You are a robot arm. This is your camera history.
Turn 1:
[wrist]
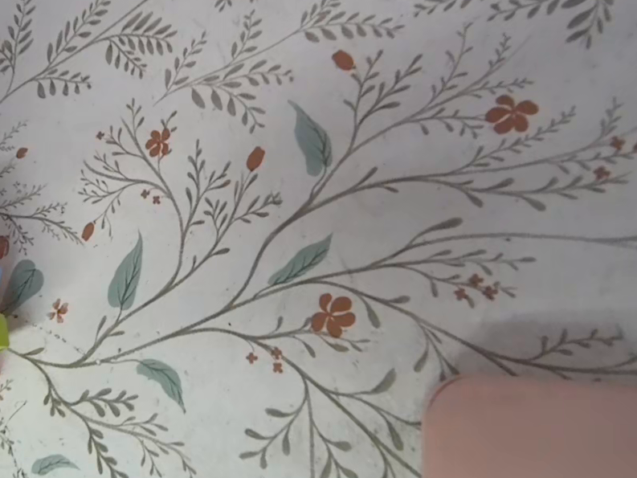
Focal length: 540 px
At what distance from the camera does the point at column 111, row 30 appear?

0.256 m

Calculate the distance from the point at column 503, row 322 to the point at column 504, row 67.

0.086 m

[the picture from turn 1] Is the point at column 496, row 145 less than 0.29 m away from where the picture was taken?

Yes

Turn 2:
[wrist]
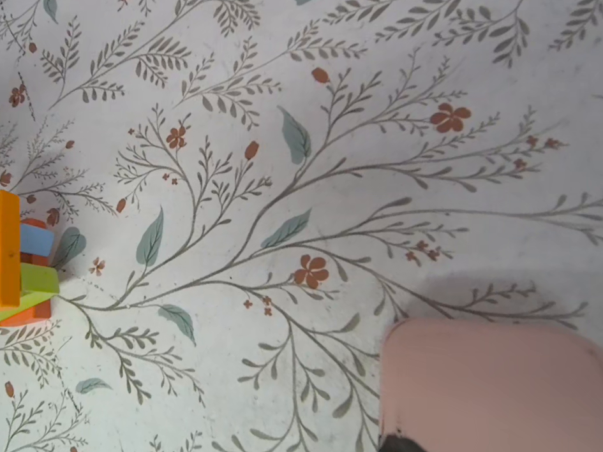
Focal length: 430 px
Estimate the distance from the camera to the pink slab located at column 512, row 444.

0.165 m

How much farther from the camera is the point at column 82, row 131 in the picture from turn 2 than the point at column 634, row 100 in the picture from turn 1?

0.046 m

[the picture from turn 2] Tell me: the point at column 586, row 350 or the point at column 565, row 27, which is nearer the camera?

The point at column 586, row 350

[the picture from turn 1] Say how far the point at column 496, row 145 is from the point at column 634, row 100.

0.041 m

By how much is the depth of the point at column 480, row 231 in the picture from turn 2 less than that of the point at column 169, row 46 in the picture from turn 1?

0.036 m

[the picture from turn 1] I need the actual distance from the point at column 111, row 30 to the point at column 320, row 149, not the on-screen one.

0.126 m

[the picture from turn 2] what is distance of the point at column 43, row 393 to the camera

0.226 m

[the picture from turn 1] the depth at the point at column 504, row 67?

0.220 m

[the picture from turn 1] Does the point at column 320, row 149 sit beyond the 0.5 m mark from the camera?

No

